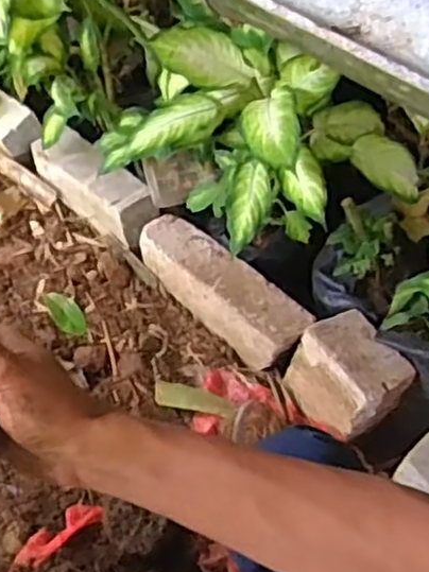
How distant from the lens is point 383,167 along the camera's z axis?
926mm

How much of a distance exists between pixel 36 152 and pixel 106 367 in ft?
1.263

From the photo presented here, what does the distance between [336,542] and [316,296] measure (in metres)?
0.696

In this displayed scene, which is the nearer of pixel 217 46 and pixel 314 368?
pixel 217 46

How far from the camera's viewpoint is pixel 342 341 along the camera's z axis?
980 mm

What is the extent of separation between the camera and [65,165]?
3.965 feet

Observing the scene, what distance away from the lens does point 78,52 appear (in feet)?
3.840

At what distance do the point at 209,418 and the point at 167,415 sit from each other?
6.8cm

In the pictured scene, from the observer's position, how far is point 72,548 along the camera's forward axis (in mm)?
955

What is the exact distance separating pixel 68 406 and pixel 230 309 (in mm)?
633

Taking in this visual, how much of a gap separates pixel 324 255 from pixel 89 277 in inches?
15.01

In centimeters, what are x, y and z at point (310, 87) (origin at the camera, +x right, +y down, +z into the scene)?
(11.7, -24.2, 90.6)

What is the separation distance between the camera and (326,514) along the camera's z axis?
16.45 inches

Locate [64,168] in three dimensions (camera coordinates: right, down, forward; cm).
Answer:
(-24.4, -19.1, 120.9)

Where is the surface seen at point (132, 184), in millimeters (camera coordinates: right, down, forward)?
(-131, -163, 1190)

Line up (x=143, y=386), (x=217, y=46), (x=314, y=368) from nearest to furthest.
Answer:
1. (x=217, y=46)
2. (x=314, y=368)
3. (x=143, y=386)

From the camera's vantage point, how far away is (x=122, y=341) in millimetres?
1149

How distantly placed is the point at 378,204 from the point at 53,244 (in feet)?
1.773

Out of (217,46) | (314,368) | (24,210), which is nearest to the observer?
(217,46)

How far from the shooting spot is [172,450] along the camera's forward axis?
1.405ft

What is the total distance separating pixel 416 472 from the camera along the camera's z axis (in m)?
0.897

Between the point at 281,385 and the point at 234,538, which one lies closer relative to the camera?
the point at 234,538

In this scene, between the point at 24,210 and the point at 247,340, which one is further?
the point at 24,210
